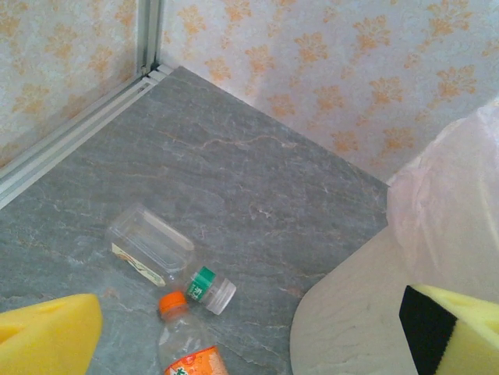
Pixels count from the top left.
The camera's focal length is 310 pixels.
- Tell me if the fingertips are on the left or right side of the green-labelled bottle at (161, 257) as seen in the image.
A: left B: right
- B: right
- Hey, the gripper's getting a bit close to the orange-capped bottle at (186, 348) — which way should it scoot sideways to back off?
A: right B: left
- A: right
- Which direction on screen, down or up, brings the green-labelled bottle at (161, 257) to the orange-capped bottle at (186, 348)?
A: down B: up
- A: down
